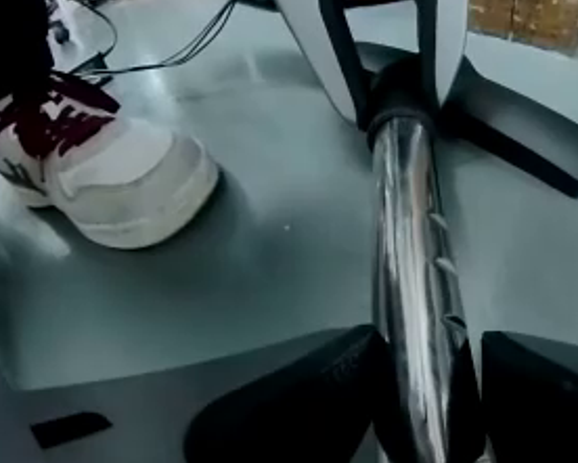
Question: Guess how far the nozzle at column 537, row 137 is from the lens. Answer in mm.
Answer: 142mm

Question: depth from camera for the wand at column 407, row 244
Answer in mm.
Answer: 109mm

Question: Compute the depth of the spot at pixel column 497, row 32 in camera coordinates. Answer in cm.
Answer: 25.7cm

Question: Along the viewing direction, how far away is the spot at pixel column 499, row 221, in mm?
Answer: 150mm

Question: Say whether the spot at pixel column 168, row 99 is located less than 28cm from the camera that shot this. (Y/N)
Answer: N

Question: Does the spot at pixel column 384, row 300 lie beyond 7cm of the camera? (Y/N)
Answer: Y

